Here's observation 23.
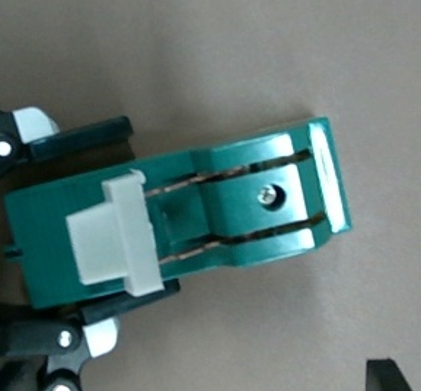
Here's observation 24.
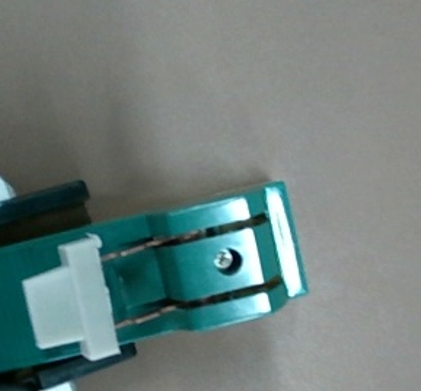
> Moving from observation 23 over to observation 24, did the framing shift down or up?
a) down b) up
b) up
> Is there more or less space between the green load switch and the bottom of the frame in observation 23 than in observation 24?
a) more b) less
a) more
